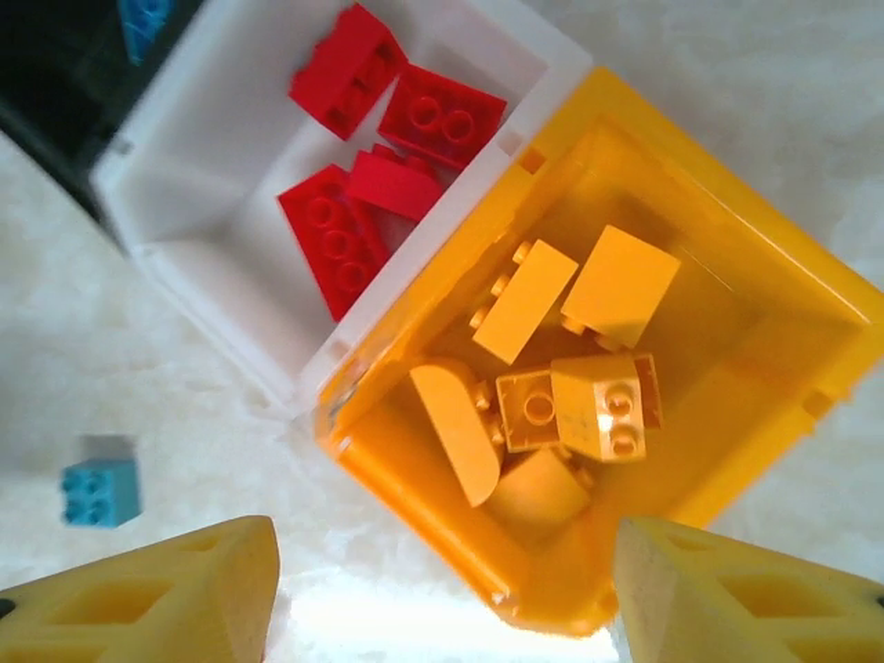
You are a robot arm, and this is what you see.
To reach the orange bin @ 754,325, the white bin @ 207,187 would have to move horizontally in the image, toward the right.
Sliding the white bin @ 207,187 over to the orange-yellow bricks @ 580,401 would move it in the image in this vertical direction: down.
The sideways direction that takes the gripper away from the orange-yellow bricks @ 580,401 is left.
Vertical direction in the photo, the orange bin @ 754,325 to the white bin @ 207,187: up.
